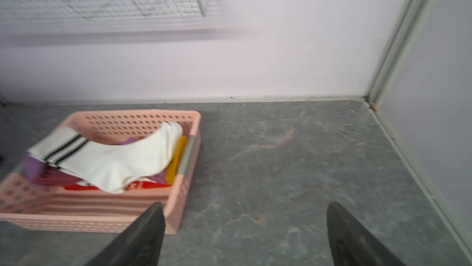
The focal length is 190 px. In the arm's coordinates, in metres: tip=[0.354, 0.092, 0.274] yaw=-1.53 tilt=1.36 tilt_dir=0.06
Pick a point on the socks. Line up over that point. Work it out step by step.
Socks: pixel (110, 165)
Where the gripper would land: below the picture
Gap right in the picture ≈ -0.273 m
Gap up in the picture ≈ 0.175 m
Picture right, in the arm's axes = (cos(yaw), sin(yaw)) = (cos(-1.53), sin(-1.53)) = (0.041, -0.999)
Picture up, in the arm's axes = (-sin(yaw), cos(yaw)) = (0.999, 0.041)
Move = gap right × picture right + gap up × picture up = -0.273 × (0.041, -0.999) + 0.175 × (0.999, 0.041) = (0.164, 0.280) m
Goal = tip + move = (0.354, 0.092) + (0.164, 0.280) = (0.518, 0.372) m
Length of the move = √(0.164² + 0.280²) = 0.324 m
Already lined up (within 0.02 m)? 0.324 ≥ 0.02, so no
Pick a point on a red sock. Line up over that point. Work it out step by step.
Red sock: pixel (144, 185)
Where the gripper would land: below the picture
Gap right in the picture ≈ -0.216 m
Gap up in the picture ≈ 0.161 m
Picture right, in the arm's axes = (cos(yaw), sin(yaw)) = (cos(-1.53), sin(-1.53)) = (0.041, -0.999)
Picture up, in the arm's axes = (-sin(yaw), cos(yaw)) = (0.999, 0.041)
Move = gap right × picture right + gap up × picture up = -0.216 × (0.041, -0.999) + 0.161 × (0.999, 0.041) = (0.152, 0.222) m
Goal = tip + move = (0.354, 0.092) + (0.152, 0.222) = (0.506, 0.314) m
Length of the move = √(0.152² + 0.222²) = 0.269 m
Already lined up (within 0.02 m)? 0.269 ≥ 0.02, so no
